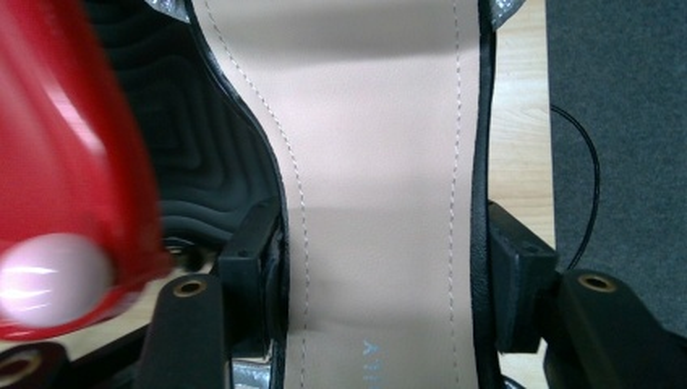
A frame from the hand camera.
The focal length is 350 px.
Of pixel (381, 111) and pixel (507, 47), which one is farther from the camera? Looks like pixel (507, 47).
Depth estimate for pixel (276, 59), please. Depth: 7.0 cm.
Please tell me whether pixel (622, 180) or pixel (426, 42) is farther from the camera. Pixel (622, 180) is the more distant one.
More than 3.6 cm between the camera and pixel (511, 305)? Yes.
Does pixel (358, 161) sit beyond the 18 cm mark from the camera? No.
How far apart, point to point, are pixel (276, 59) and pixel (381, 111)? About 2.3 cm, straight-line.
